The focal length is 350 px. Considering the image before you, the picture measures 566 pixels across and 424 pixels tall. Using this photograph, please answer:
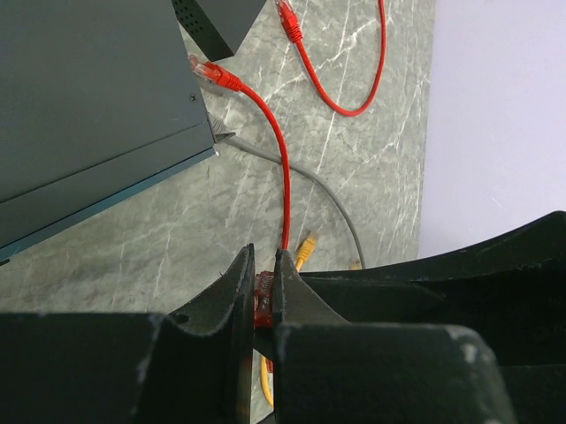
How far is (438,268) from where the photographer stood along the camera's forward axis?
13.9 centimetres

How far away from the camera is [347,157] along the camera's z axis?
44.6 cm

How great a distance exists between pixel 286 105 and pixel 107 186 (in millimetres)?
218

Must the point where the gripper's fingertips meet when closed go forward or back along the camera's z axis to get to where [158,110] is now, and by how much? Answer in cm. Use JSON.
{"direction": "forward", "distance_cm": 3.1}

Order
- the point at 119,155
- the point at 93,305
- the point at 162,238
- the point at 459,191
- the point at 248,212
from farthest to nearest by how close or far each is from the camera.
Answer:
1. the point at 459,191
2. the point at 248,212
3. the point at 162,238
4. the point at 93,305
5. the point at 119,155

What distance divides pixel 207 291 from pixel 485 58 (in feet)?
2.658

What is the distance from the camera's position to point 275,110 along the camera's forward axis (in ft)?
1.062

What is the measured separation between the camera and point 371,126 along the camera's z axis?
1.643 ft

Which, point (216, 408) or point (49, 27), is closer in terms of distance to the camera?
point (216, 408)

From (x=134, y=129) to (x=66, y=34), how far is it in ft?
0.152

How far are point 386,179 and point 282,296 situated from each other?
0.510 metres

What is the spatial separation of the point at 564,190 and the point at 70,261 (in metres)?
0.762

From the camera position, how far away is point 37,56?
0.446 ft

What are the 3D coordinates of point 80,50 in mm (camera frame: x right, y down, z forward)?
(-87, -71, 148)

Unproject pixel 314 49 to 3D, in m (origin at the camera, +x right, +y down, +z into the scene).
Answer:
(0.035, -0.177, 0.367)

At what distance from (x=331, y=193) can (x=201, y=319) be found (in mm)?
342

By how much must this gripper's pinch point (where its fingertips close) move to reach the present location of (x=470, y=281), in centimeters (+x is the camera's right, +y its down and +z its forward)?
(7.7, 0.8, -2.0)

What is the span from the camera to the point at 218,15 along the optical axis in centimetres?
22.9

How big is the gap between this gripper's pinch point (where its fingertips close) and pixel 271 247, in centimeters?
18.7

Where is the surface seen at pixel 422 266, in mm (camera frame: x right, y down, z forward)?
(59, 22, 144)

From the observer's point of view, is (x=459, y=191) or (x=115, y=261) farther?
(x=459, y=191)

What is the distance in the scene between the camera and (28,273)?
176 mm

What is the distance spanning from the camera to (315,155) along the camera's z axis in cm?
38.5

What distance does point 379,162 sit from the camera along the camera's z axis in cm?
53.5

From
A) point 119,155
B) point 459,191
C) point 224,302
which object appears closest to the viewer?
point 224,302

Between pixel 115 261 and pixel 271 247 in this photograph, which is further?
pixel 271 247

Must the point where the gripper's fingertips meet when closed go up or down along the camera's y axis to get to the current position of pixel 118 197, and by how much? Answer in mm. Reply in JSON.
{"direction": "up", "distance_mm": 26}
